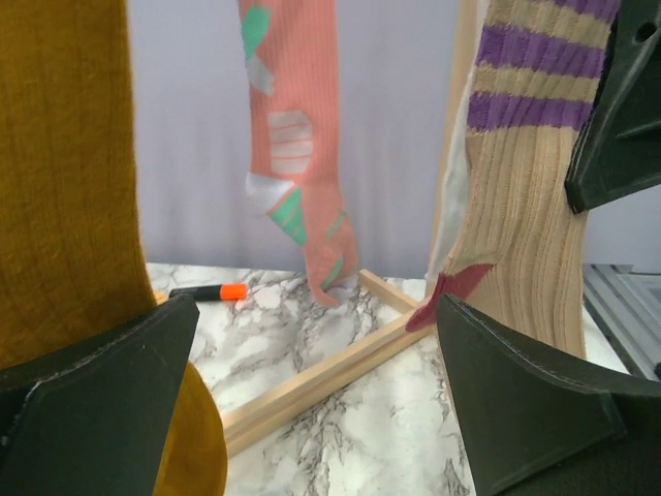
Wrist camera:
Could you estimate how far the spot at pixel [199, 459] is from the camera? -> 17.4 centimeters
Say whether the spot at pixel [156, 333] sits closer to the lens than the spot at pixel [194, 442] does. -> yes
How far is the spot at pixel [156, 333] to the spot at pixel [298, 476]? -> 28.2 centimeters
